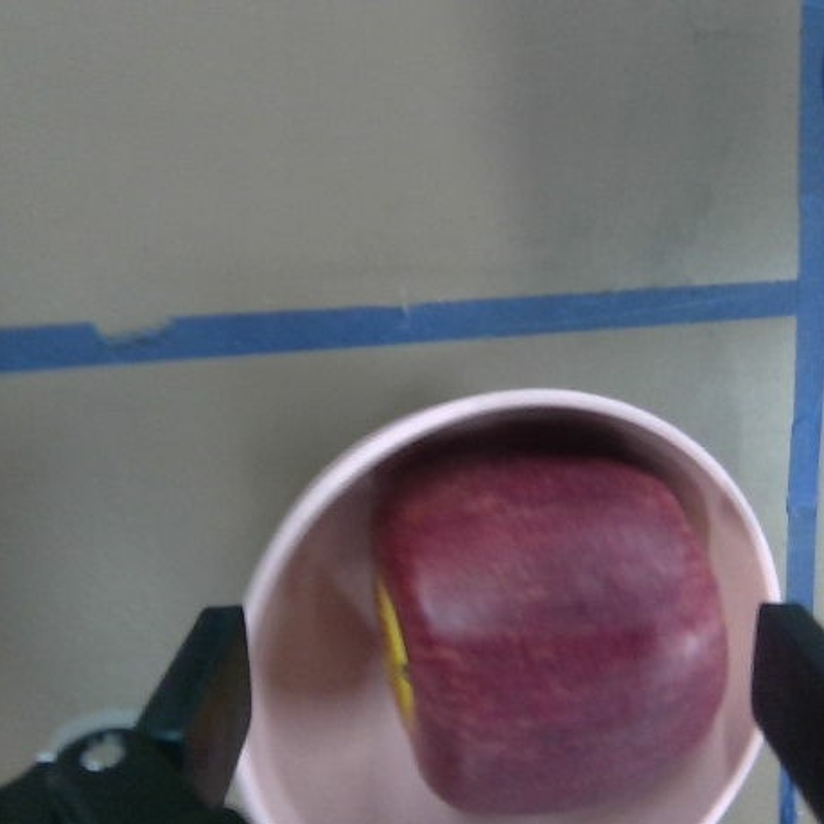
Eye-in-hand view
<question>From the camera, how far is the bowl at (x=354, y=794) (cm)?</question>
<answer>20.4</answer>
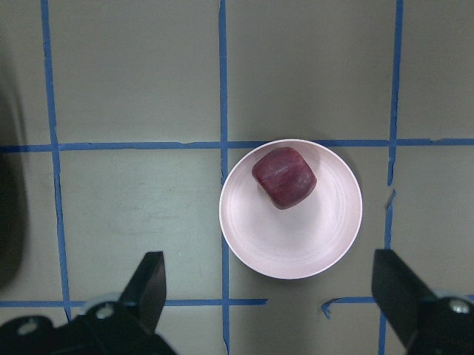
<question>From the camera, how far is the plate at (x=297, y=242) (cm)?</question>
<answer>50.5</answer>
